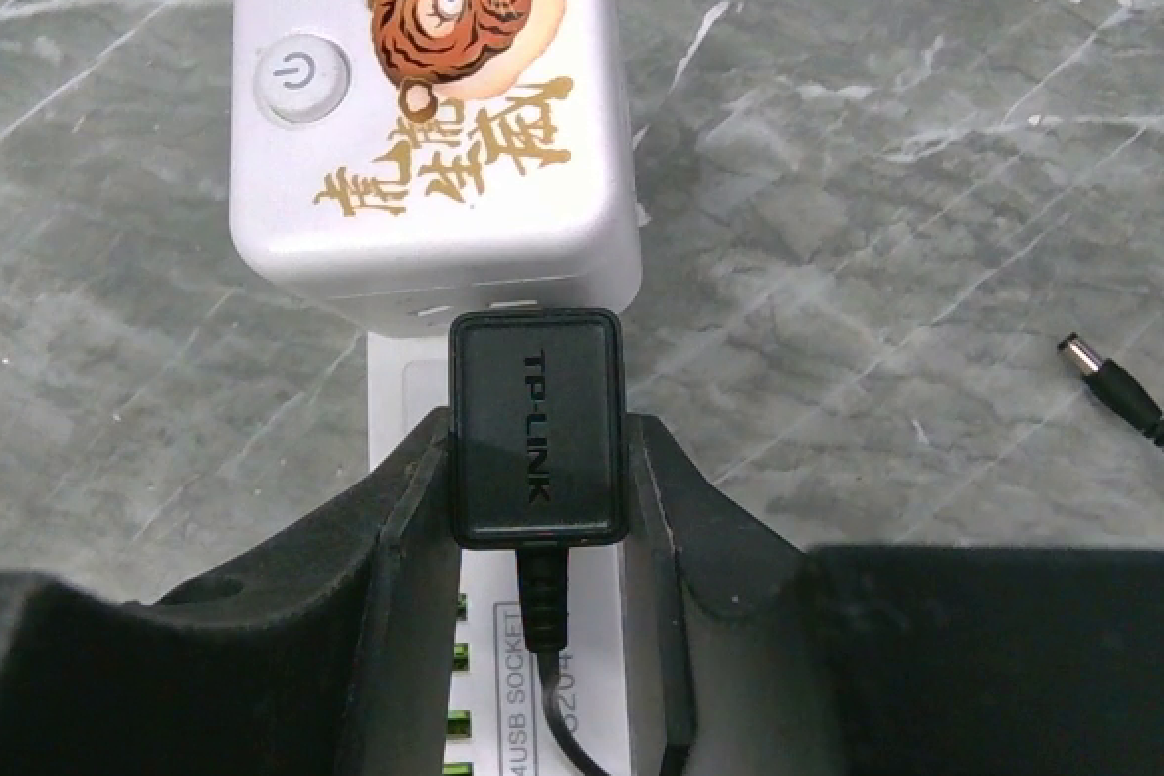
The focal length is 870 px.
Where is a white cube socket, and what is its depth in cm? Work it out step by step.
Position in the image: (432, 174)
Edges: (233, 143), (624, 93)
Size in the image = √((624 - 233)² + (143 - 93)²) = 394 px
Real size ≈ 5.6 cm
Depth = focal length · real size / size in the image = 870 · 5.6 / 394 = 12.4 cm
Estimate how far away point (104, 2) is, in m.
0.22
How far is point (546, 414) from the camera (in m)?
0.13
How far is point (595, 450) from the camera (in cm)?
12.5
